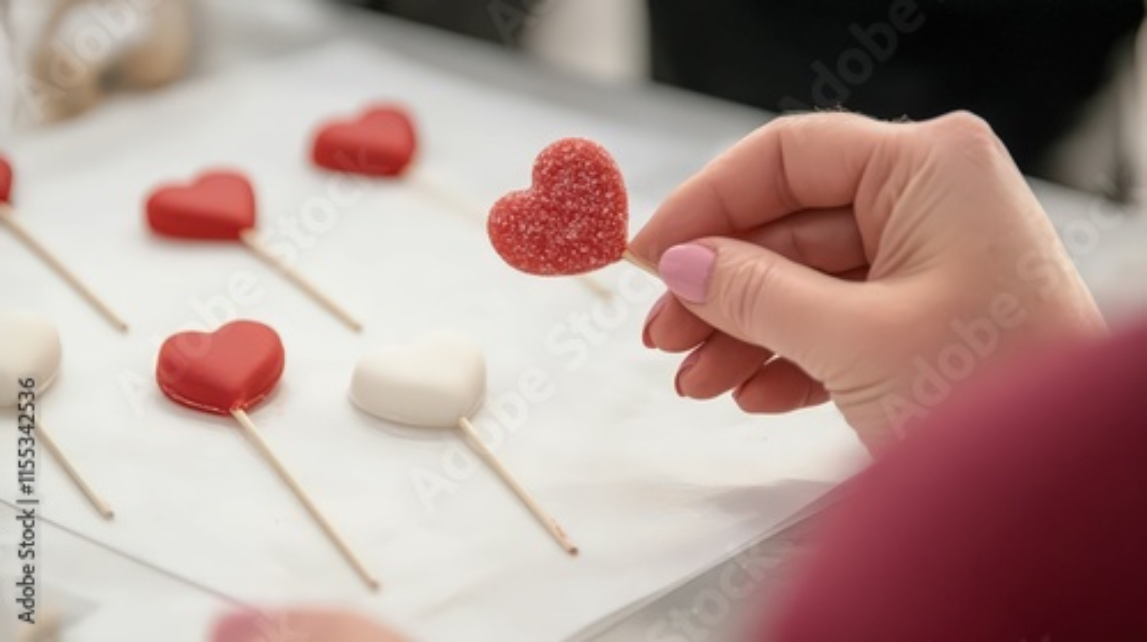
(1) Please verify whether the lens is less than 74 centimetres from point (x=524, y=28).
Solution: No.
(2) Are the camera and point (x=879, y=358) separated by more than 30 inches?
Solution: No.
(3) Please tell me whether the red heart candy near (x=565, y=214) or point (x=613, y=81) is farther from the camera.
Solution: Point (x=613, y=81).
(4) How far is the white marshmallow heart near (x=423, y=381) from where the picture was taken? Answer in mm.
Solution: 696 millimetres.
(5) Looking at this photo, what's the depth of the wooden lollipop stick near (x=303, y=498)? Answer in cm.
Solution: 66.4 centimetres.
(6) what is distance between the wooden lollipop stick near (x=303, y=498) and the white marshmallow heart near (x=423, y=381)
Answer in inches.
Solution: 2.0 inches.
